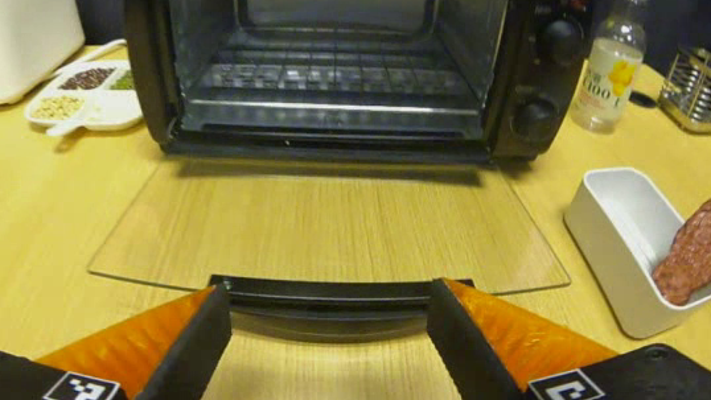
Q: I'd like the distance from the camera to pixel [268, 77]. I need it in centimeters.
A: 35.2 cm
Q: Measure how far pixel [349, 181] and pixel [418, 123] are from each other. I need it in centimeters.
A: 7.4 cm
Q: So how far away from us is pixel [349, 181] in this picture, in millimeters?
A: 325 mm
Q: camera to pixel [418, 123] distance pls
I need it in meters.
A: 0.319 m
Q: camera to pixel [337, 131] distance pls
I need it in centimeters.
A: 31.1 cm
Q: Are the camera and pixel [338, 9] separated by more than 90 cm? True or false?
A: false
